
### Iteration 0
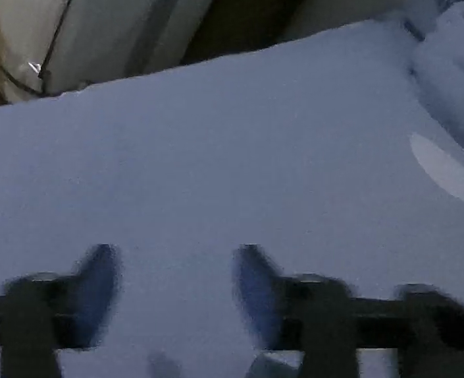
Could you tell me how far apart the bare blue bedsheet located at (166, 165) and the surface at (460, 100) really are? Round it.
41 cm.
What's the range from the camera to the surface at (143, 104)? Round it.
31 cm.
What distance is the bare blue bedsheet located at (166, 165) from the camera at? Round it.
28 cm.

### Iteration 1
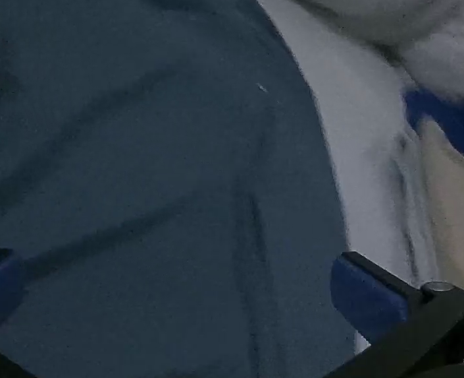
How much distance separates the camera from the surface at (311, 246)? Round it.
47 cm.
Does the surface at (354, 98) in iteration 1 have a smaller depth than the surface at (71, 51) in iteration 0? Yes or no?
No.
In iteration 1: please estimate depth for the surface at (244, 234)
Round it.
41 cm.
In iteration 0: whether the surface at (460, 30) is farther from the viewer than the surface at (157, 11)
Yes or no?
No.
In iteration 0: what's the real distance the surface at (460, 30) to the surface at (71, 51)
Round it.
54 cm.
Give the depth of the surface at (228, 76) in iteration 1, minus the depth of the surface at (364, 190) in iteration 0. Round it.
15 cm.
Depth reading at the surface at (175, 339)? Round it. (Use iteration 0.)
21 cm.
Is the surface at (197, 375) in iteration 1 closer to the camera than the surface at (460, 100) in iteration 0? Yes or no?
Yes.
